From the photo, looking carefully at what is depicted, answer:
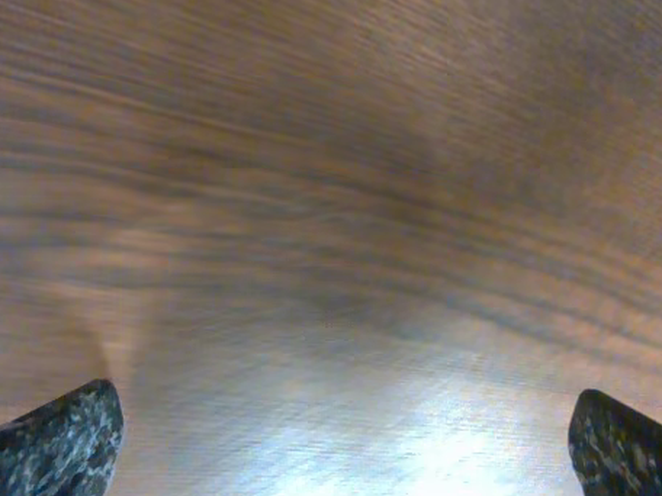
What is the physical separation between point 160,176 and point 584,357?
0.14 m

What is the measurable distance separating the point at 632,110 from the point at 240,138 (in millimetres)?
125

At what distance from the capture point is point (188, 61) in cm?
9.9

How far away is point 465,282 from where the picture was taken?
13.4 centimetres

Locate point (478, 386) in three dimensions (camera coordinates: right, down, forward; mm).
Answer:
(45, 43, 143)

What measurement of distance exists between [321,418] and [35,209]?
0.08m

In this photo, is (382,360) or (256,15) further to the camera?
(382,360)

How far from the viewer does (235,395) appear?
0.380 ft

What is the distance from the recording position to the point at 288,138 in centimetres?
10.9

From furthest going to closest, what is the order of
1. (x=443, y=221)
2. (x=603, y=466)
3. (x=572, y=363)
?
1. (x=572, y=363)
2. (x=443, y=221)
3. (x=603, y=466)

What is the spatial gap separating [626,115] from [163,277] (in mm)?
145

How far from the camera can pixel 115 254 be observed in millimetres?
101

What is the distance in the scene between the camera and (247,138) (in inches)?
4.16

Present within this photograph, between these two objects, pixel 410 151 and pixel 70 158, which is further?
pixel 410 151

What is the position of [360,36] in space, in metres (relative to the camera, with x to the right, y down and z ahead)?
(0.007, -0.050, 0.110)

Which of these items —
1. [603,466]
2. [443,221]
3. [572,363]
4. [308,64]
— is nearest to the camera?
[603,466]

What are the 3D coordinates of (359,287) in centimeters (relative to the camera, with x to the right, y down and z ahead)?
(0.7, 1.0, 12.2)

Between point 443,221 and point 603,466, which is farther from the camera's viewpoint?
point 443,221

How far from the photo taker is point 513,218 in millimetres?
136

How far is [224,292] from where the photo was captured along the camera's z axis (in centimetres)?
11.0

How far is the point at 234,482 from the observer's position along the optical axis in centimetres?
12.0

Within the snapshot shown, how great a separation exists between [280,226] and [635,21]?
0.417ft

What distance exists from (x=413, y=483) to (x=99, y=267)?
107 mm
